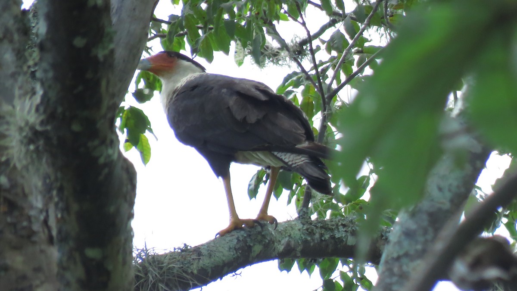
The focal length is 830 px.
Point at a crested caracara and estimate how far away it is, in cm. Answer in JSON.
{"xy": [237, 126], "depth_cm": 174.9}
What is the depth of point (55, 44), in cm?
94.0
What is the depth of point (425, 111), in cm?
71.4
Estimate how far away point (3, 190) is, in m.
1.07
